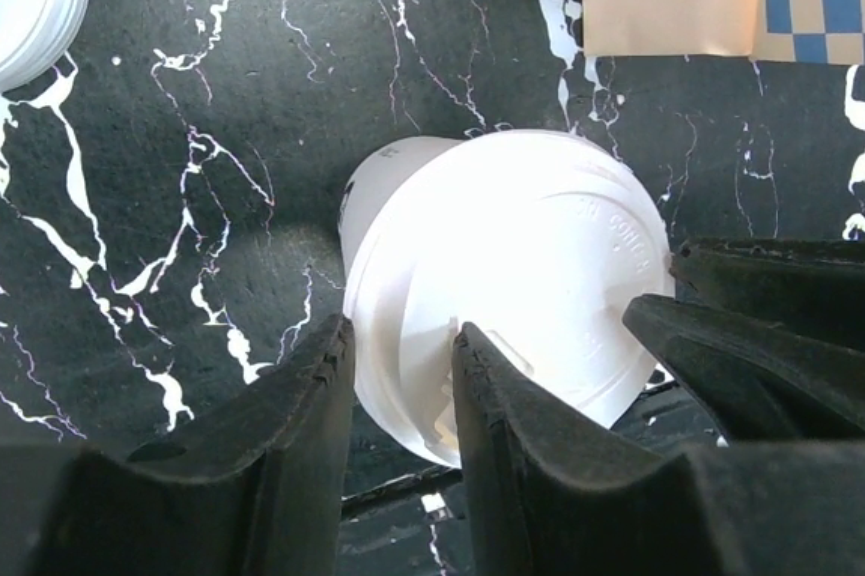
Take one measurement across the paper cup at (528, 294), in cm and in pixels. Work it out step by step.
Physical size ≈ 8.4 cm
Endpoints: (344, 308), (672, 284)
Size in the image = √((672 − 344)² + (308 − 284)²) = 329 px
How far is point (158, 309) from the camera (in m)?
0.256
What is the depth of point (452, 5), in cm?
25.0
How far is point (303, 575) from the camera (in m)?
0.079
